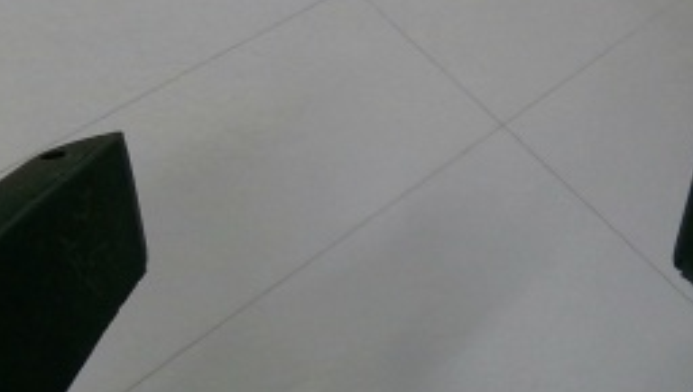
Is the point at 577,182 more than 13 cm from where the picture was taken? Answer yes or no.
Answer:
Yes.
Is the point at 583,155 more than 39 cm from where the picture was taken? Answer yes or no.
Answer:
No.
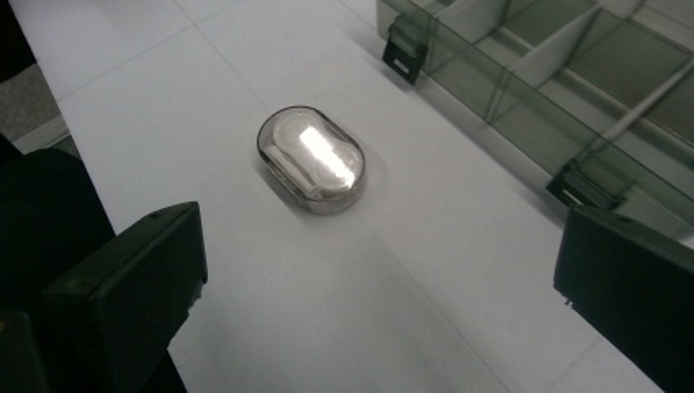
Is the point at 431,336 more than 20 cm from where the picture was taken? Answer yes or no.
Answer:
No.
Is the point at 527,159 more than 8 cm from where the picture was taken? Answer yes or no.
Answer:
Yes.
